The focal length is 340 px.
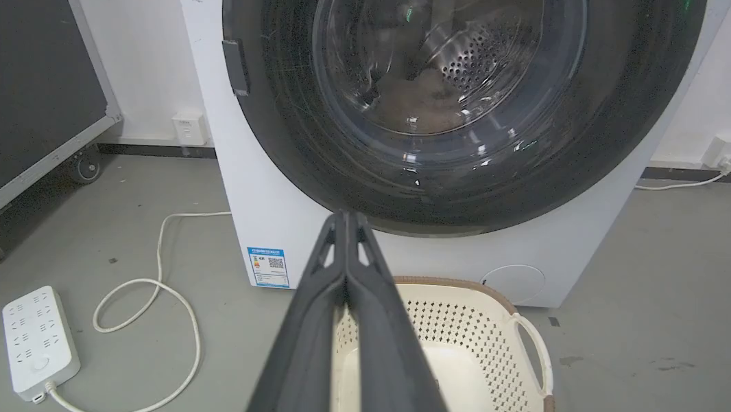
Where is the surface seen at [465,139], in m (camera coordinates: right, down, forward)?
(0.144, -0.095, 0.486)

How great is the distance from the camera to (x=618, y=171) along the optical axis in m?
0.476

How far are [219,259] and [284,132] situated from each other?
0.482 m

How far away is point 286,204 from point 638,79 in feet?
1.583

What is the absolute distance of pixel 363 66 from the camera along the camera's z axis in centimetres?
43.9

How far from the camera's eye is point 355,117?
18.80 inches

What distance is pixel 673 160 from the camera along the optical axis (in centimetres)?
106.7

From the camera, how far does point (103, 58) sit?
3.236 feet

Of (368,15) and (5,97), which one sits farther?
(5,97)

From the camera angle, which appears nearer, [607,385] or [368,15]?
[368,15]

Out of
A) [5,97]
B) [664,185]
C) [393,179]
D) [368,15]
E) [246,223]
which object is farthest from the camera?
[664,185]

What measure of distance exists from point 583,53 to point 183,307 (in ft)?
2.592

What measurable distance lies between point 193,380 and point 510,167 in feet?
2.014

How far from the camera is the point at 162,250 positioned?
0.809m

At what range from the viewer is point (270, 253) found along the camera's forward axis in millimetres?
622

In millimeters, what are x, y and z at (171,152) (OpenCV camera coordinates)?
(-702, -192, 1174)

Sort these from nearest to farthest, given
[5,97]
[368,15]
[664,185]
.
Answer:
[368,15], [5,97], [664,185]

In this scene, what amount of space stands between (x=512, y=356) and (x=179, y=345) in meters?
0.582

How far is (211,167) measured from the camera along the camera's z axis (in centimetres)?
111.0

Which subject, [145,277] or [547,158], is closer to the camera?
[547,158]

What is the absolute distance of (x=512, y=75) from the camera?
0.428 meters

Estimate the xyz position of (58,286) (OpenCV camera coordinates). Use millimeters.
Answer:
(-702, 185, 715)

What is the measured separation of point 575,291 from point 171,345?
0.838m
